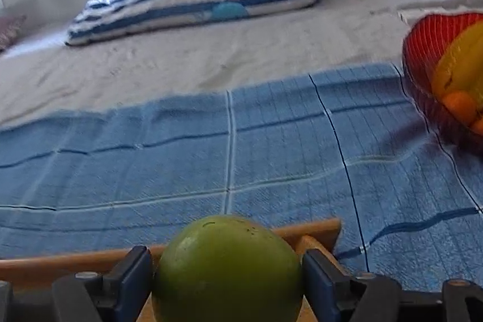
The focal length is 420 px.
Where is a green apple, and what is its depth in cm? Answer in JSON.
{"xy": [227, 288], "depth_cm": 11.2}
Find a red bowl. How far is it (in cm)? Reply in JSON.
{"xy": [425, 59], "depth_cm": 41.7}
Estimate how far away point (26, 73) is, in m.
0.942
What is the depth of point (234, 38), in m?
0.835
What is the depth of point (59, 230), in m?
0.368
